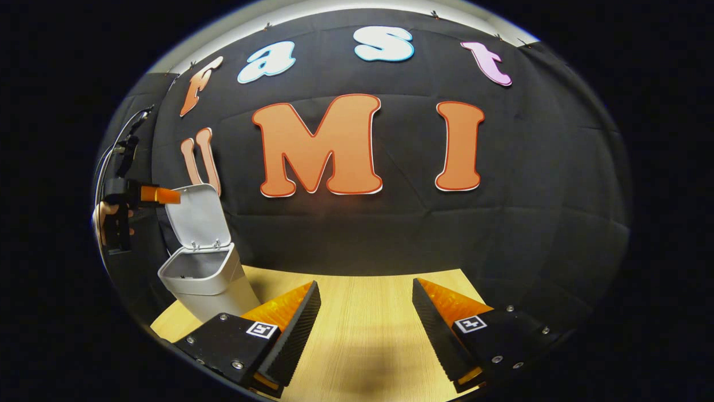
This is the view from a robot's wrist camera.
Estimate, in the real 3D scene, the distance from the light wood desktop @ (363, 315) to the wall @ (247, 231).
approximately 19.5 inches
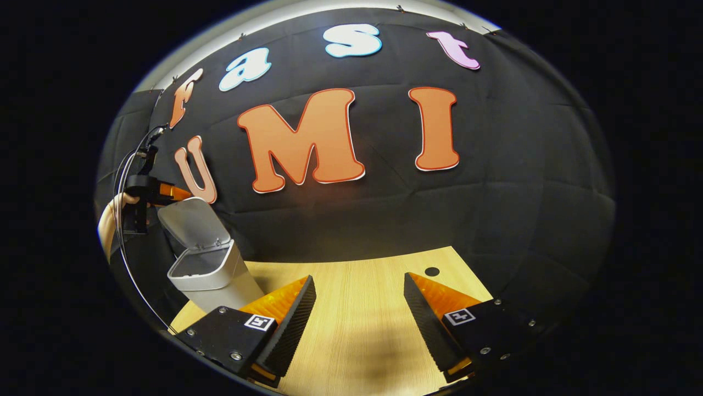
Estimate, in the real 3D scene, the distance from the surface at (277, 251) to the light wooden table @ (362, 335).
approximately 18.1 inches
